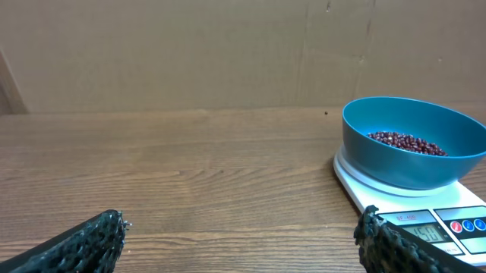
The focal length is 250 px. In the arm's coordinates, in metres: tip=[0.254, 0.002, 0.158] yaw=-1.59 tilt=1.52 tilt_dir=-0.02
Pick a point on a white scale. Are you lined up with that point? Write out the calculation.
White scale: at (439, 213)
Spot straight below the gripper: below the picture
Offset right in the picture ≈ 0.233 m
Offset up in the picture ≈ 0.145 m
Picture right, in the arm's axes = (cos(yaw), sin(yaw)) = (cos(-1.59), sin(-1.59)) = (-0.019, -1.000)
Picture up, in the arm's axes = (-sin(yaw), cos(yaw)) = (1.000, -0.019)
Move = offset right × picture right + offset up × picture up = 0.233 × (-0.019, -1.000) + 0.145 × (1.000, -0.019) = (0.141, -0.236) m
Target = tip + move = (0.254, 0.002) + (0.141, -0.236) = (0.395, -0.234) m
Length of the move = √(0.141² + (-0.236)²) = 0.275 m
Lined up (within 0.02 m)? 0.275 ≥ 0.02, so no
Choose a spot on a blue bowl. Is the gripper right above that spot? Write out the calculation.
Blue bowl: at (411, 170)
Spot straight below the gripper: below the picture
Offset right in the picture ≈ 0.186 m
Offset up in the picture ≈ 0.154 m
Picture right, in the arm's axes = (cos(yaw), sin(yaw)) = (cos(-1.59), sin(-1.59)) = (-0.019, -1.000)
Picture up, in the arm's axes = (-sin(yaw), cos(yaw)) = (1.000, -0.019)
Move = offset right × picture right + offset up × picture up = 0.186 × (-0.019, -1.000) + 0.154 × (1.000, -0.019) = (0.150, -0.189) m
Target = tip + move = (0.254, 0.002) + (0.150, -0.189) = (0.404, -0.187) m
Length of the move = √(0.150² + (-0.189)²) = 0.241 m
Lined up (within 0.02 m)? 0.241 ≥ 0.02, so no
